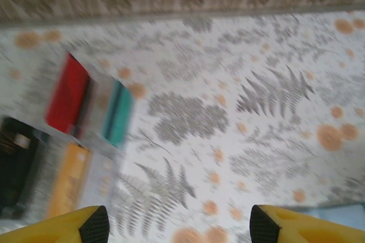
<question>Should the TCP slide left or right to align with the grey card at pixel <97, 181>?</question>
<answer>The grey card at pixel <97, 181>? left.</answer>
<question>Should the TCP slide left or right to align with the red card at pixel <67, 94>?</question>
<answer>The red card at pixel <67, 94>? left.</answer>
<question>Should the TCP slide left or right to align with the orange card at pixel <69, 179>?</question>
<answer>The orange card at pixel <69, 179>? left.</answer>
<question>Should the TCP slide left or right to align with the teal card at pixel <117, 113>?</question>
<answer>The teal card at pixel <117, 113>? left.</answer>
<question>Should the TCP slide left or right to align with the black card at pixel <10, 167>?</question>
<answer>The black card at pixel <10, 167>? left.</answer>
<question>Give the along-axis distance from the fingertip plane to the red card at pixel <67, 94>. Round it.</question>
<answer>About 19 cm along the axis.</answer>
